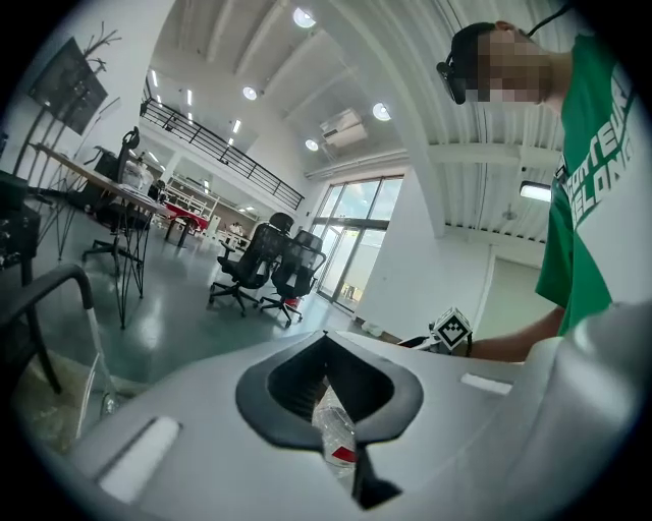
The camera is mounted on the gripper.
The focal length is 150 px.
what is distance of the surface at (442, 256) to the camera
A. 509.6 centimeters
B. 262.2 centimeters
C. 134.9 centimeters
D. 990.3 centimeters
B
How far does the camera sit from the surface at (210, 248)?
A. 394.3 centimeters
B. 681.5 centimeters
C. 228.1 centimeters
A
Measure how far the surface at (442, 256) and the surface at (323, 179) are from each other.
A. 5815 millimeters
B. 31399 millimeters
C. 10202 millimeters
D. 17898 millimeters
A
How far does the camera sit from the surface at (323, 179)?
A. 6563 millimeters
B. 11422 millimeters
A
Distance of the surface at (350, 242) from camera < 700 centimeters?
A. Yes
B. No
A
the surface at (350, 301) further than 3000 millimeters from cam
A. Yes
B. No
A
